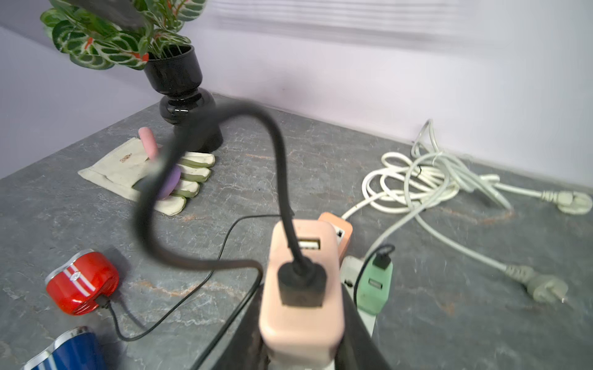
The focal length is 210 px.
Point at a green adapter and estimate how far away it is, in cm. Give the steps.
Position in the image: (373, 285)
Edges: (368, 313), (382, 254)
Size in the image = sqrt((382 - 368)^2 + (313 - 254)^2) = 61 px
True size: about 5.9 cm
Distance from the camera = focal length * true size / size in the image = 210 * 5.9 / 61 = 20.3 cm
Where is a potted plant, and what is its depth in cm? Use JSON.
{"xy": [147, 47], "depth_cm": 27.4}
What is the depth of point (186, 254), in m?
0.297
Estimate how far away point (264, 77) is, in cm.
59.1
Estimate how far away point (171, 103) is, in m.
0.387
